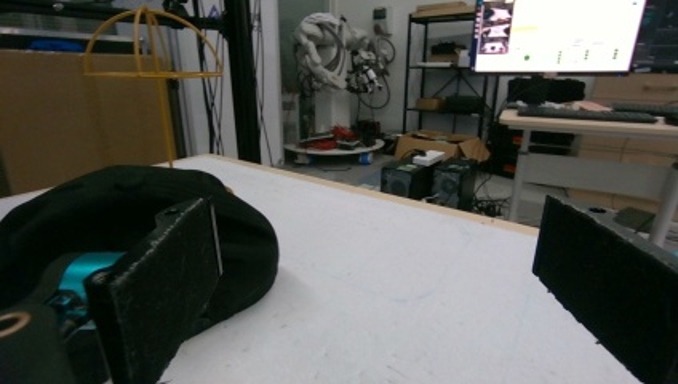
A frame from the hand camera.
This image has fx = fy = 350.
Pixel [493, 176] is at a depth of 271.2 cm.
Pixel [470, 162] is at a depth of 186.2 cm.
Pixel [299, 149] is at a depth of 304.3 cm.
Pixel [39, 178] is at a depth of 159.4 cm.
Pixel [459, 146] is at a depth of 248.8 cm.
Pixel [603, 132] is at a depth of 115.2 cm.
